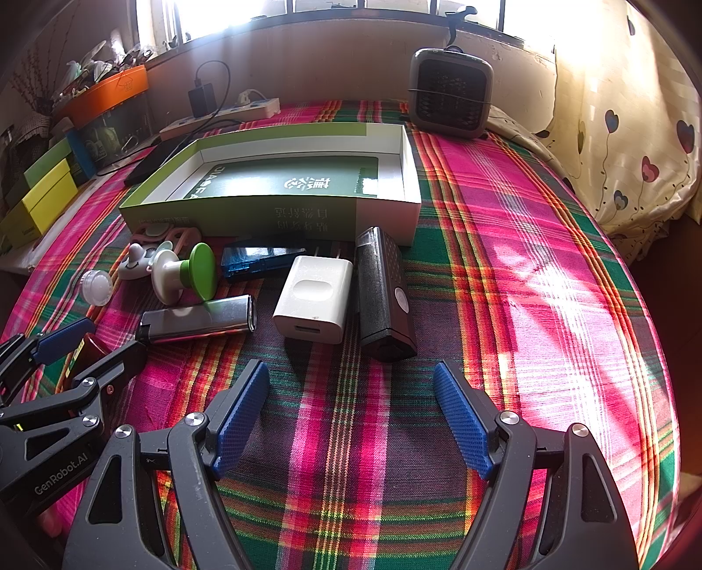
[request] Estimate depth: the white charger at pixel <314, 301>. Use mm. Digits only.
[reply] 123
[request] How far does the point at <336, 127> lie from the point of view of this shot, in mm? Digits only.
[reply] 237
[request] is the point at <457, 174> more distant from the lens than the point at <151, 213>
Answer yes or no.
[reply] yes
[request] which is nearer, the point at <359, 112> or the point at <302, 192>
[reply] point at <302, 192>
[request] What's the range from the camera to the point at <237, 333>, in mm? Digits only.
[reply] 130
